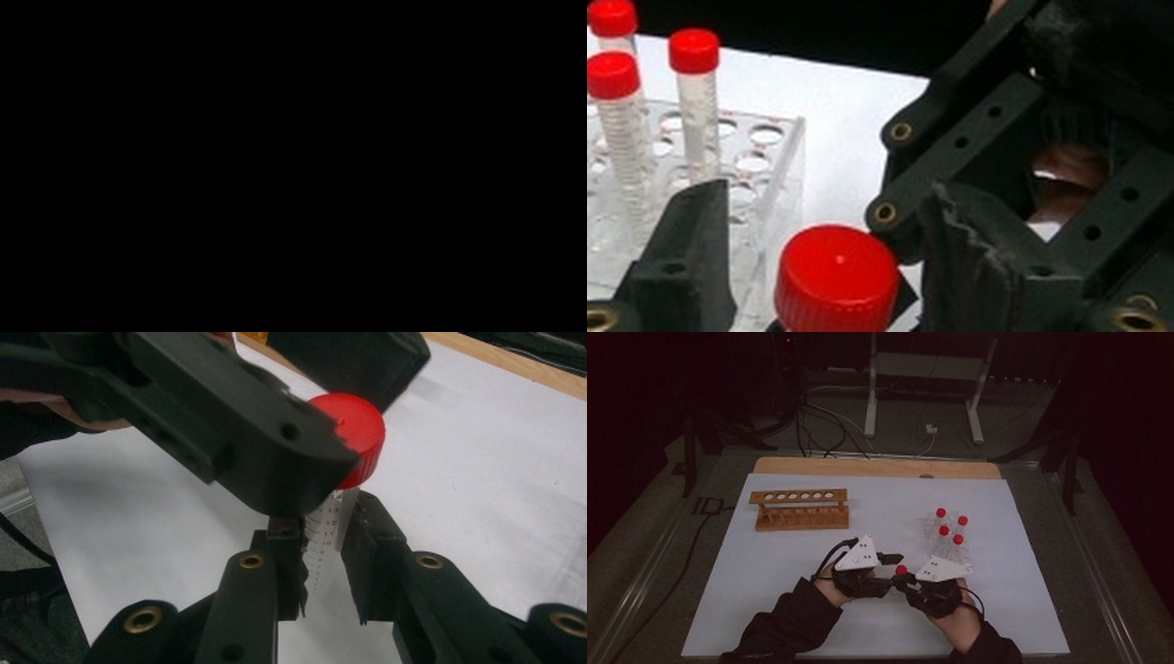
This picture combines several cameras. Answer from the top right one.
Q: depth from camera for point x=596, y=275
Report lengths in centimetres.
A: Somewhere near 27.7 centimetres.
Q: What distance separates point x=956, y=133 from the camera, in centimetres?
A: It's about 13.8 centimetres away.
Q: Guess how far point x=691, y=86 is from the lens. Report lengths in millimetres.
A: That's 232 millimetres.
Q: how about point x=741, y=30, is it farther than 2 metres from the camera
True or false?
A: false
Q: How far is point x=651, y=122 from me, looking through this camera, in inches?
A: Maybe 11.0 inches.
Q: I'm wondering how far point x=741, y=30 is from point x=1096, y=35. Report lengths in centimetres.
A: I'd say 98.5 centimetres.
